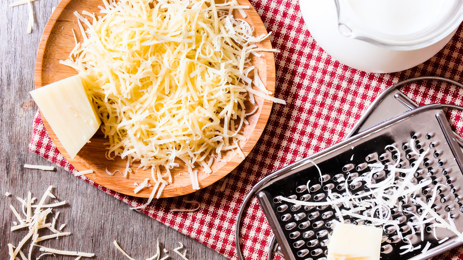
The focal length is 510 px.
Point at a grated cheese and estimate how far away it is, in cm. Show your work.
Position in the image: (40, 167)
Endpoints: (24, 165), (54, 168)
Apparent size = √((54 - 24)² + (168 - 165)²) = 30 px
Real size ≈ 2.6 cm
Depth = focal length × real size / apparent size = 510 × 2.6 / 30 = 44.2 cm
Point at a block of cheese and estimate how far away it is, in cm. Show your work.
Position in the image: (68, 112)
Endpoints: (54, 82), (83, 145)
Apparent size = √((83 - 54)² + (145 - 82)²) = 69 px
Real size ≈ 5.2 cm
Depth = focal length × real size / apparent size = 510 × 5.2 / 69 = 38.4 cm
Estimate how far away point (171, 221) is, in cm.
42.5
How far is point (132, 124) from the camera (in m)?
0.392
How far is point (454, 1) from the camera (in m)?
0.329
